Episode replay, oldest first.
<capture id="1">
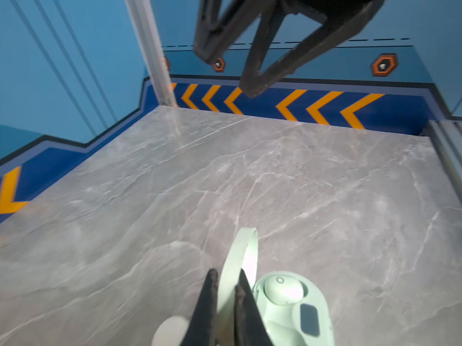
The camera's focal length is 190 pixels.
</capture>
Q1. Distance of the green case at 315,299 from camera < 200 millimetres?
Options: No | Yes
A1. Yes

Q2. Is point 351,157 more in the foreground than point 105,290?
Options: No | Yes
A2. No

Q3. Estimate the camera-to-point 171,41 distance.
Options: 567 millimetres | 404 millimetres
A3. 567 millimetres

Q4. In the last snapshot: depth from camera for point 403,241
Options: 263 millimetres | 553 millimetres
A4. 263 millimetres

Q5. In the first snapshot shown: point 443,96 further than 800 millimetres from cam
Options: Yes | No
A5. No

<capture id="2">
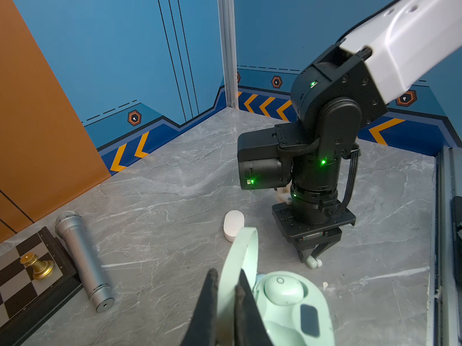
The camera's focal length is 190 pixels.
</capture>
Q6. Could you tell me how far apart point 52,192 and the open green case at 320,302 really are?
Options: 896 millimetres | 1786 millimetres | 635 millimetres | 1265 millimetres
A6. 635 millimetres

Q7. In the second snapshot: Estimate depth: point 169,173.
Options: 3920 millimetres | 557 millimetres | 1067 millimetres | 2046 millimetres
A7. 557 millimetres

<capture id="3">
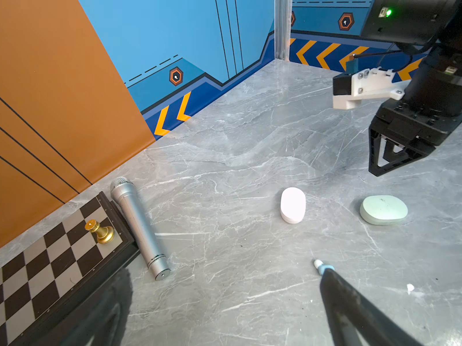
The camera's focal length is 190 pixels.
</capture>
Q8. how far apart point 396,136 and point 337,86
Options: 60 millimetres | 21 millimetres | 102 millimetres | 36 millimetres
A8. 102 millimetres

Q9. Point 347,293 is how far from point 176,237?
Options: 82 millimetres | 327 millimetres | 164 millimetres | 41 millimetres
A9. 327 millimetres

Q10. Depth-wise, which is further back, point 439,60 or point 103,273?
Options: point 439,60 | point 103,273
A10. point 103,273

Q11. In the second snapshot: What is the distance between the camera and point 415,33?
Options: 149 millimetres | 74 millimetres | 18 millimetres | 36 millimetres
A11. 149 millimetres

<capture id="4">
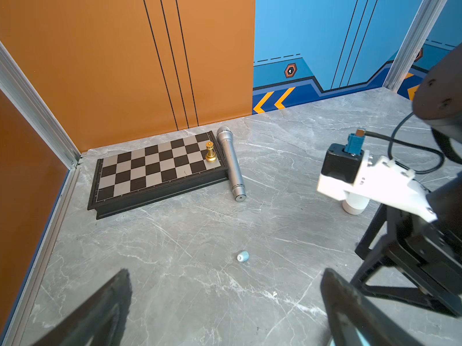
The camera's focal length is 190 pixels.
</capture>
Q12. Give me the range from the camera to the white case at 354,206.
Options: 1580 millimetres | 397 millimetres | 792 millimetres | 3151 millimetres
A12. 397 millimetres

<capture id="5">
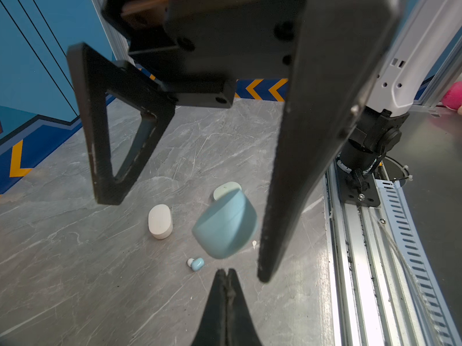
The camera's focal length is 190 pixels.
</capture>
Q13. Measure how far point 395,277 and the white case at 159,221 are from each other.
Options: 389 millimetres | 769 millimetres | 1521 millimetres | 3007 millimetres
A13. 389 millimetres

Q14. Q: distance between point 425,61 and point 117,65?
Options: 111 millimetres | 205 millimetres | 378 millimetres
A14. 378 millimetres

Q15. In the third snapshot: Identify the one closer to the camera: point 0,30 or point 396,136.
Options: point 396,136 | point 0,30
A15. point 396,136

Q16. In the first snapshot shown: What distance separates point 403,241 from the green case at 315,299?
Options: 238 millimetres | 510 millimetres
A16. 238 millimetres

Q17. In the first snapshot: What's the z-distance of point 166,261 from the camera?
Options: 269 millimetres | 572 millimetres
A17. 269 millimetres

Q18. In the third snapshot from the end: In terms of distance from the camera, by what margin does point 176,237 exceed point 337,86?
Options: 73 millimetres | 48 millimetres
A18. 73 millimetres

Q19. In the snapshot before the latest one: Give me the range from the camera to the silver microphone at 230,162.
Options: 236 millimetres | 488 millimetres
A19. 488 millimetres

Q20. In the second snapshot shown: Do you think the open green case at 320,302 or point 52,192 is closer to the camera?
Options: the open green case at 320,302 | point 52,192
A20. the open green case at 320,302

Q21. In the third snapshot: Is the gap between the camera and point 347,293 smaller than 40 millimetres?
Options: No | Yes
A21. No

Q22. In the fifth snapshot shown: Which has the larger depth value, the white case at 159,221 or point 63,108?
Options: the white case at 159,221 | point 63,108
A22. point 63,108

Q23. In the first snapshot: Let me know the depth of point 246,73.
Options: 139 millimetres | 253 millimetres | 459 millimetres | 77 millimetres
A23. 139 millimetres

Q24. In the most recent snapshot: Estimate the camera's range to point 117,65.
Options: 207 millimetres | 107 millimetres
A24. 107 millimetres

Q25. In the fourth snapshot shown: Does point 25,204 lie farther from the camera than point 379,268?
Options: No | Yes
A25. Yes

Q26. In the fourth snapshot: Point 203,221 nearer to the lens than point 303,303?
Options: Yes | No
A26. No

